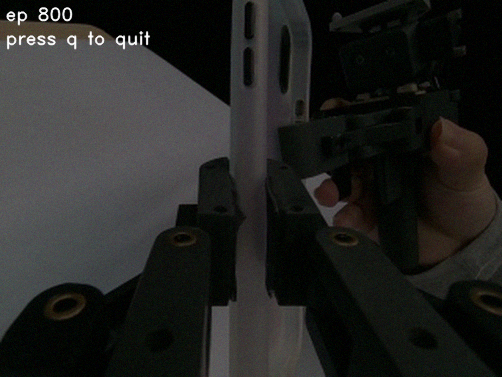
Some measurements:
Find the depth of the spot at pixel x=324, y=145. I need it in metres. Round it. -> Its depth is about 0.16 m.
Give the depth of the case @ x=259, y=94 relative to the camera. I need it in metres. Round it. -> Maybe 0.11 m.
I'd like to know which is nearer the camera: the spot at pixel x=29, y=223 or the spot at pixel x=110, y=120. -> Should be the spot at pixel x=29, y=223.
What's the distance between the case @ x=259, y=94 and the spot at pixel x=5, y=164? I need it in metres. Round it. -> Close to 0.24 m.
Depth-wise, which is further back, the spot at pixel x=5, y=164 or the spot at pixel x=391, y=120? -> It's the spot at pixel x=5, y=164.
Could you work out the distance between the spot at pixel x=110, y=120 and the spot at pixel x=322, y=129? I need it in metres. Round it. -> ~0.28 m
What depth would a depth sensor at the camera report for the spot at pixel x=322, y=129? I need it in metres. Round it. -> It's roughly 0.16 m from the lens.
